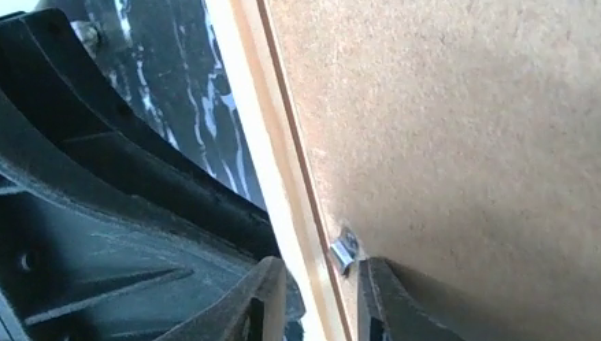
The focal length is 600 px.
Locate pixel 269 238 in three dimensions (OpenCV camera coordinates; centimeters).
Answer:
(-0.9, 2.1, 18.5)

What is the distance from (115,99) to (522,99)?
0.481 ft

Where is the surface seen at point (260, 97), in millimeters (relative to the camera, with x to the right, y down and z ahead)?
(-10, -19, 161)

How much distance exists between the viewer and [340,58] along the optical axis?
132 mm

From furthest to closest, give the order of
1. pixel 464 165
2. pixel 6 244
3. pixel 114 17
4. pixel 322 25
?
1. pixel 114 17
2. pixel 6 244
3. pixel 322 25
4. pixel 464 165

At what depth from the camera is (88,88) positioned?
0.636 feet

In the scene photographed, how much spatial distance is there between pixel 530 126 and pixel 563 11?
19mm

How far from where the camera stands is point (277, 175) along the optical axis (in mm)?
165

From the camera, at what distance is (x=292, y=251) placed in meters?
0.171

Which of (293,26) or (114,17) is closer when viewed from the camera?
(293,26)

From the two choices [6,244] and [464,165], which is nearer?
[464,165]

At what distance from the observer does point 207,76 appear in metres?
0.243

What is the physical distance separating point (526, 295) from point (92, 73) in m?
0.155

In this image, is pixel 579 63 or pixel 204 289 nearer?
pixel 579 63

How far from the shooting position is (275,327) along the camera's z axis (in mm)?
138

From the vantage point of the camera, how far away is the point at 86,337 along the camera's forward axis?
0.631 ft

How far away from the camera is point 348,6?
123mm

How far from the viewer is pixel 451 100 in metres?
0.106

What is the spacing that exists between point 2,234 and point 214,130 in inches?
4.27

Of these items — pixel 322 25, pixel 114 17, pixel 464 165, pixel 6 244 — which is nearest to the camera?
pixel 464 165

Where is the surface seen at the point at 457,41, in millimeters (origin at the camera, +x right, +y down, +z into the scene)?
(27, -22, 99)

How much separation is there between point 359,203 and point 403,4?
0.055m

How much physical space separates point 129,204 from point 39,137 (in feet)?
0.098
